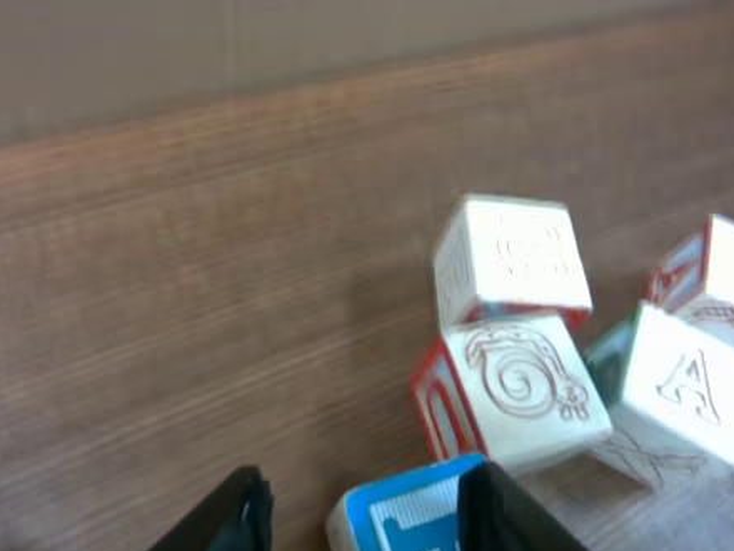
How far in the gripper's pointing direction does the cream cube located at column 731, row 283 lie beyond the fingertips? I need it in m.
0.062 meters
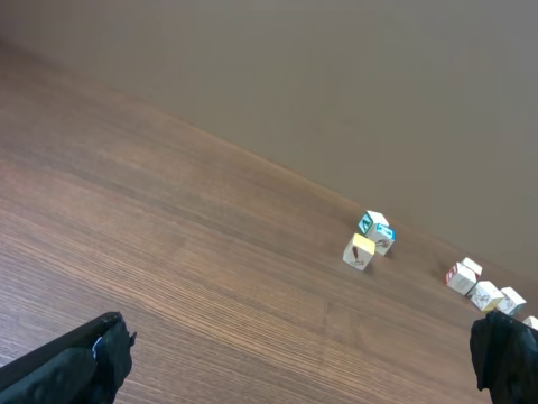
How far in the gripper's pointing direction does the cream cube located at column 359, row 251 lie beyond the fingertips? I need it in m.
0.318 meters
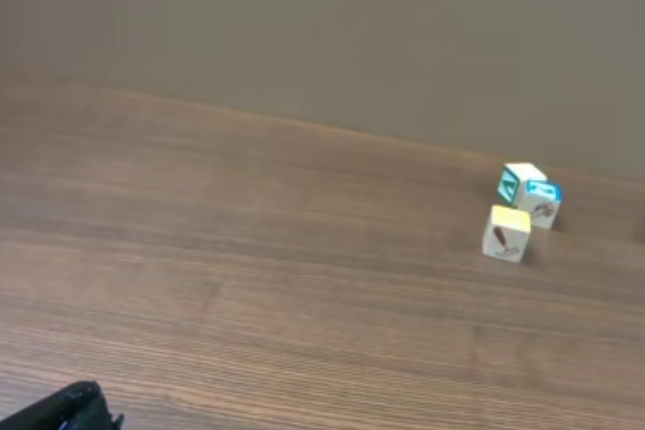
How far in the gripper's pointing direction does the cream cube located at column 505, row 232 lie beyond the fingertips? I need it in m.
0.329 meters
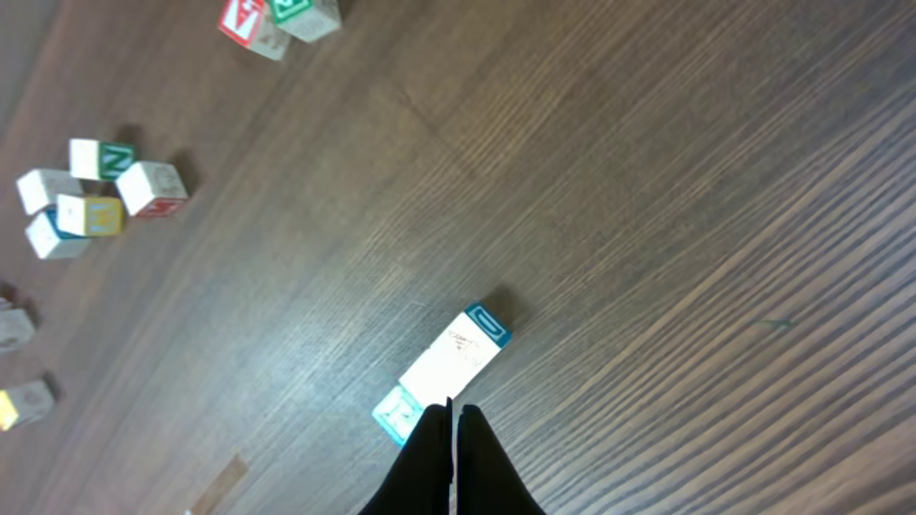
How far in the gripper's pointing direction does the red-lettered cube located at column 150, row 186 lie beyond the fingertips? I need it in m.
0.250 meters
